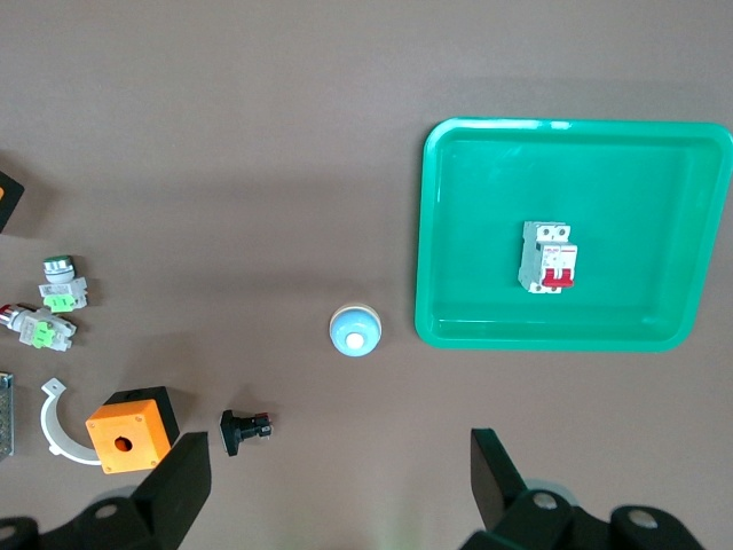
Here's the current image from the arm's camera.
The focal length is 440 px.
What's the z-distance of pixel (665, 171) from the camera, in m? 0.498 m
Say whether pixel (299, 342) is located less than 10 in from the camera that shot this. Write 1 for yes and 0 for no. 0
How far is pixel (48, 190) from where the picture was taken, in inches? 20.0 in
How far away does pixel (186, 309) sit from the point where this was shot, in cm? 55.0 cm
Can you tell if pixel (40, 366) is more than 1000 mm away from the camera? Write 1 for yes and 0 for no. 0
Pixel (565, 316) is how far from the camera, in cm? 55.0 cm
